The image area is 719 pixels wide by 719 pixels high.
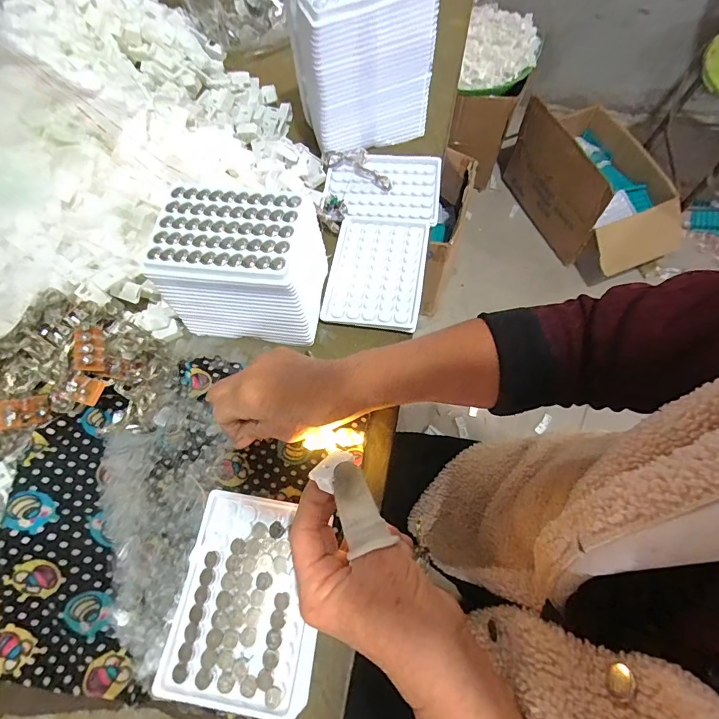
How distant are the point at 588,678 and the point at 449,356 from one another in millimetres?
210

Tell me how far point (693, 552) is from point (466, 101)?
1198mm

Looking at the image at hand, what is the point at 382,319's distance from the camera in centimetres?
40.8

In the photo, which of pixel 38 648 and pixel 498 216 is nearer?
pixel 38 648

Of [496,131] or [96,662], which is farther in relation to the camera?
[496,131]

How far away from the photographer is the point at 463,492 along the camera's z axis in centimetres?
48.5

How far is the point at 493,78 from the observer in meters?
1.13

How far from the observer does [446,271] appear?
122.3 centimetres

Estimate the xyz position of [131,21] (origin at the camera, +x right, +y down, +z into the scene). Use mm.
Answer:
(-296, -438, 540)

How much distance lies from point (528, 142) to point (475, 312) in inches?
20.04

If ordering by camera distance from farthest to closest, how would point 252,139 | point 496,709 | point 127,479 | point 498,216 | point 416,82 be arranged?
point 498,216, point 252,139, point 416,82, point 127,479, point 496,709

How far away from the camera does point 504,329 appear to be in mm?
348

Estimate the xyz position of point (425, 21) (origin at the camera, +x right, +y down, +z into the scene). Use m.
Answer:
(0.065, -0.328, 0.405)

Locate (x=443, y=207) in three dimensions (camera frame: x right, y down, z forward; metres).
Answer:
(0.242, -0.436, 1.199)

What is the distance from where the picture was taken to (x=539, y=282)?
4.056ft

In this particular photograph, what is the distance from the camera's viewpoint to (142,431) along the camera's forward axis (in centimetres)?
37.5

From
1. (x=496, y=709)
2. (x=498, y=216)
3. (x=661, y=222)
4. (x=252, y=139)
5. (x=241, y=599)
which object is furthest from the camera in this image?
(x=498, y=216)

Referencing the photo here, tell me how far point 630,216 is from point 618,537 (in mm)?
1151

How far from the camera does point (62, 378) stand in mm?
341

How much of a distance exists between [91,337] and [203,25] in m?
0.51

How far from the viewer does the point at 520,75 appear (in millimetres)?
1128

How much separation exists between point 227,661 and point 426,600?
0.15 metres

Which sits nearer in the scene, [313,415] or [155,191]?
[313,415]
